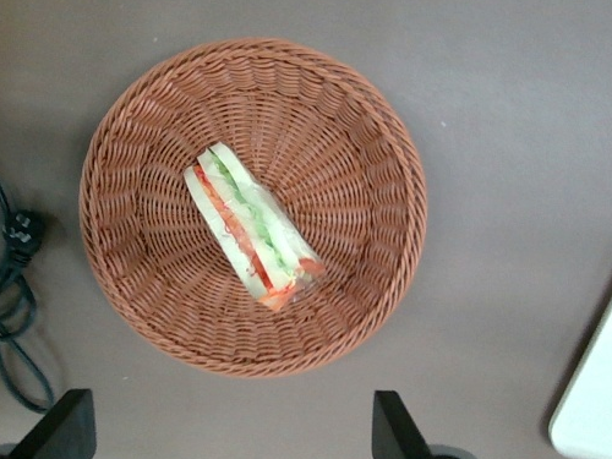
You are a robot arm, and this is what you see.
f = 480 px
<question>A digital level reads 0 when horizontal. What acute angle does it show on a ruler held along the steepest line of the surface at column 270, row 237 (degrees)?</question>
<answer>47°</answer>
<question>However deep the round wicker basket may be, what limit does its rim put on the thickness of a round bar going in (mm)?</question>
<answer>274 millimeters</answer>
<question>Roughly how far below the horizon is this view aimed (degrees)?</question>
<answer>76°</answer>
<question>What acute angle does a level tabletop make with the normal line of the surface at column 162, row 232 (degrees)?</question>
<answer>87°</answer>
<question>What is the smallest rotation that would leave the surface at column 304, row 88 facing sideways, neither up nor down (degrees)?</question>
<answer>29°</answer>
